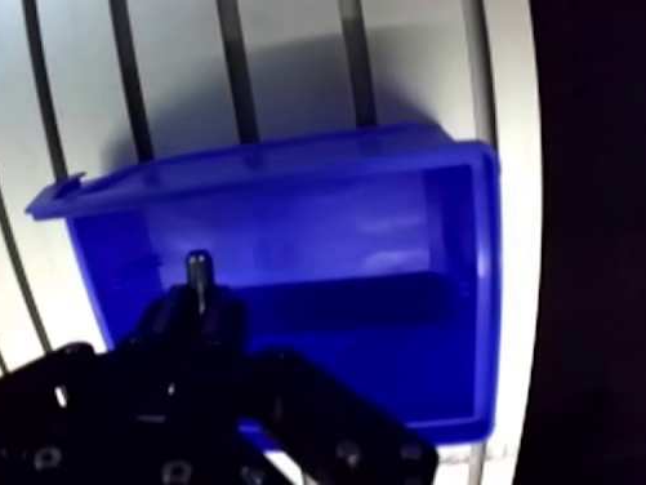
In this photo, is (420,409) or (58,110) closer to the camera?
(420,409)

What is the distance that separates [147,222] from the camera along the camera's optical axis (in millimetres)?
223

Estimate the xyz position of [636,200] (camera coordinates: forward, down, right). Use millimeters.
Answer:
(1108, -114, 827)

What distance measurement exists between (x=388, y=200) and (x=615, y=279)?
125.9 centimetres

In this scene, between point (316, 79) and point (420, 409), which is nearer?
point (420, 409)

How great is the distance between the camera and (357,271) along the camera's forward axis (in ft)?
0.73

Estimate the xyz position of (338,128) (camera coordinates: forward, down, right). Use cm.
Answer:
(20.4, -4.8, 0.7)

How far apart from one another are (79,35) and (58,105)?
36 mm

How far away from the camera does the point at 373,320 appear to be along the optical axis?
226 millimetres

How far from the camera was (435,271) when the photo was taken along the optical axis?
219 millimetres

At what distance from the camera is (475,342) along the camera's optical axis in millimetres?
155

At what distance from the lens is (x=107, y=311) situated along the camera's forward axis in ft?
0.68

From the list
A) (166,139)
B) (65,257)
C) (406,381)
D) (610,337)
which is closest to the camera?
(406,381)

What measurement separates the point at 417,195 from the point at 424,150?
0.07 meters

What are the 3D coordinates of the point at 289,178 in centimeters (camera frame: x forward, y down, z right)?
(13.8, -1.8, -0.9)

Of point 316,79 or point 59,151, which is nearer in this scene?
point 316,79

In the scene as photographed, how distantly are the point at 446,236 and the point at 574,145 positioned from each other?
1057 millimetres

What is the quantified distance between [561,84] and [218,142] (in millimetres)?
1070

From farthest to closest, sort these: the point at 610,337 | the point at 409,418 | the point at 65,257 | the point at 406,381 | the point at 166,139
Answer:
the point at 610,337 > the point at 65,257 > the point at 166,139 > the point at 406,381 > the point at 409,418

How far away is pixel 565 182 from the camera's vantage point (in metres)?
1.11

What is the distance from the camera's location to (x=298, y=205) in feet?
0.70

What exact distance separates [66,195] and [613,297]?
4.564 feet

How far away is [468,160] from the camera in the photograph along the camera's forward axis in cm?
13.4
